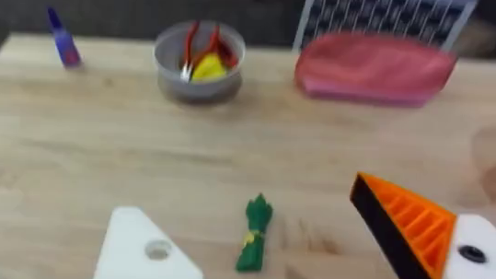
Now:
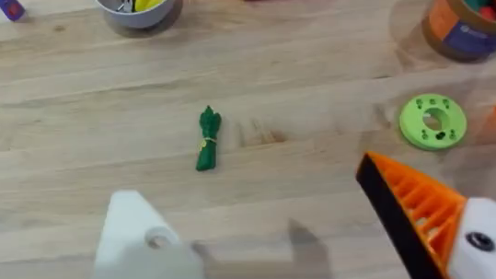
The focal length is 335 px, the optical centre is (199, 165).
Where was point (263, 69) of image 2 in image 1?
[321, 166]
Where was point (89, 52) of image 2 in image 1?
[133, 109]
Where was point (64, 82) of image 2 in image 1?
[98, 132]
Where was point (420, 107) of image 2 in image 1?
out of view
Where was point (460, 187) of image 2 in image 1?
out of view
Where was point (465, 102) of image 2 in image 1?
out of view
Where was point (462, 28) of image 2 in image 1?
out of view
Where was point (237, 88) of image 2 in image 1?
[289, 180]
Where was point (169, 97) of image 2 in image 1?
[208, 172]
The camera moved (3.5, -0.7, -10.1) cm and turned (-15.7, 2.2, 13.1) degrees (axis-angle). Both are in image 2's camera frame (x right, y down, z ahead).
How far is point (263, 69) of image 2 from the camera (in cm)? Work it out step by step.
Same point in image 1: (321, 166)
Lens distortion: small
Without the rotation = (321, 166) rotated by (15.7, -2.2, -13.1) degrees = (298, 45)
Parallax in x = 298 − 263 = 35 px
Pixels from centre = 298 − 199 = 99 px
Depth = (focal length × move right − pixels from centre × move ahead) / parallax = (335 × 3.5 − 99 × (-10.1)) / 35 = (1172.5 − (-999.9)) / 35 = 2172.4 / 35 = 62.1 cm
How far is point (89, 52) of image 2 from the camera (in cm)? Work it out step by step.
Same point in image 1: (133, 109)
Lens distortion: small
Without the rotation = (133, 109) rotated by (15.7, -2.2, -13.1) degrees = (90, 28)
Parallax in y = 28 − 52 = -24 px
Pixels from centre = 28 − 165 = -137 px
Depth = (focal length × move down − pixels from centre × move ahead) / parallax = (335 × (-0.7) − (-137) × (-10.1)) / (-24) = (-234.5 − 1383.7) / (-24) = -1618.2 / (-24) = 67.4 cm
